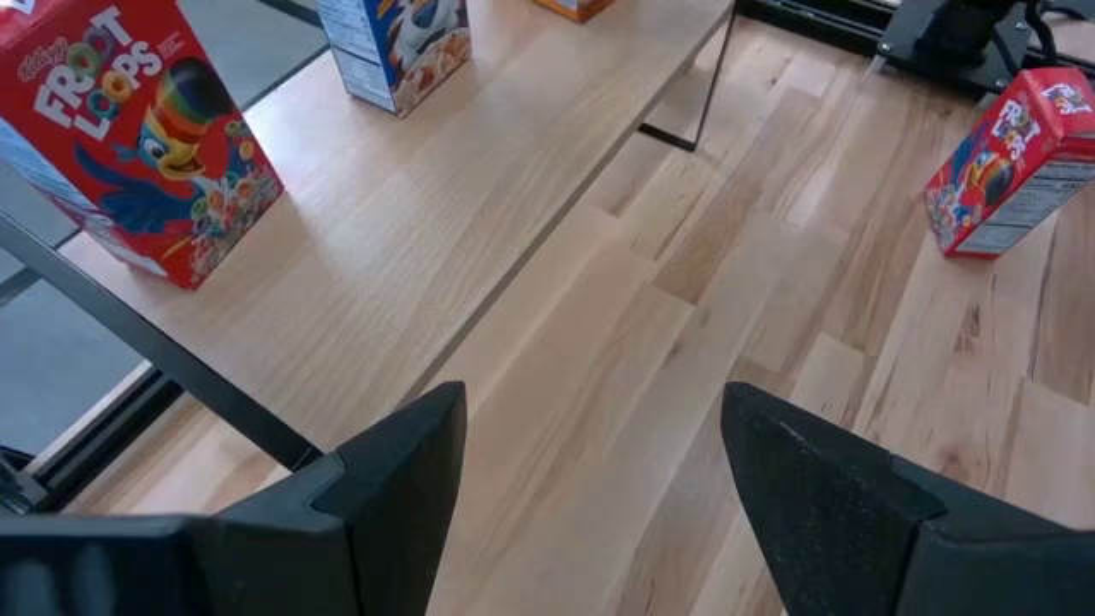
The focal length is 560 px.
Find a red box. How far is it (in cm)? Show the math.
Pixel: (127, 139)
Endpoints: (49, 200), (195, 38)
Size in pixels = √((195 − 49)² + (200 − 38)²) = 218 px
Actual size ≈ 8.2 cm
Distance from the camera = focal length × actual size / size in pixels = 560 × 8.2 / 218 = 21.1 cm
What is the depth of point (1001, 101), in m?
0.398
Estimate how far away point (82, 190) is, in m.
0.198
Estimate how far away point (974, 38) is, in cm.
51.9
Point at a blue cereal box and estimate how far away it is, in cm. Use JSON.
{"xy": [401, 40], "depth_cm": 28.8}
